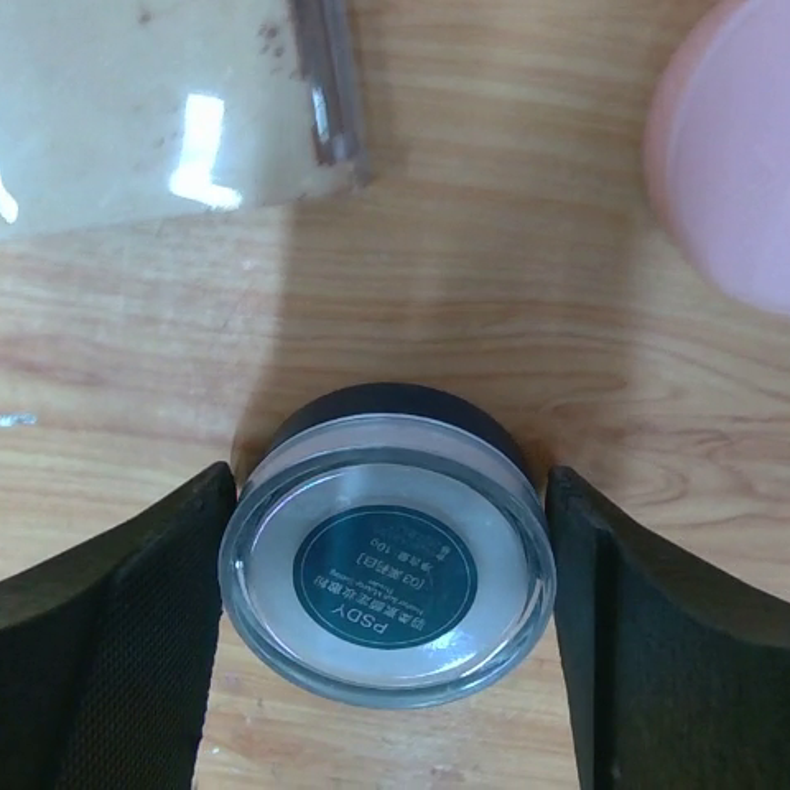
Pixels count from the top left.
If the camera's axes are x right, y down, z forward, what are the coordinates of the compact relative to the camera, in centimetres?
[-0.6, 3.3, 13.0]
